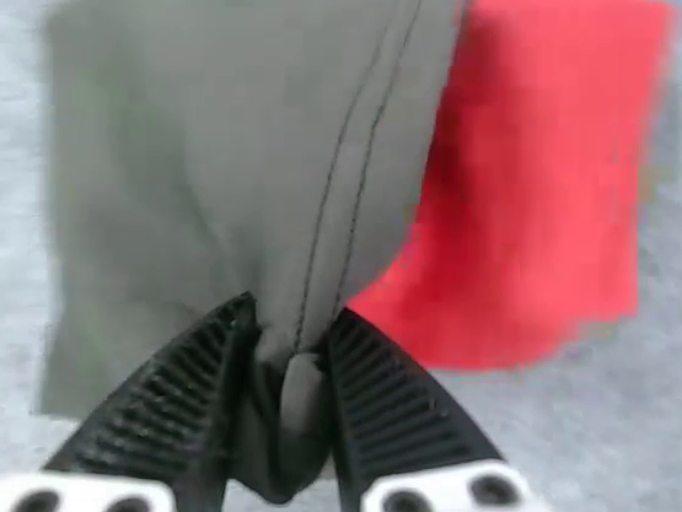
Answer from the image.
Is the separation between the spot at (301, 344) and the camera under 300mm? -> Yes
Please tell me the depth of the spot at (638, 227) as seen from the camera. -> ~261mm
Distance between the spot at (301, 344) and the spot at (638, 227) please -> ~203mm
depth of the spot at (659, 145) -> ~254mm
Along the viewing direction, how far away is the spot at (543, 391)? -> ~278mm
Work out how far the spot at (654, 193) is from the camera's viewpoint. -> ~258mm
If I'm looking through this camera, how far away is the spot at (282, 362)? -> ~121mm
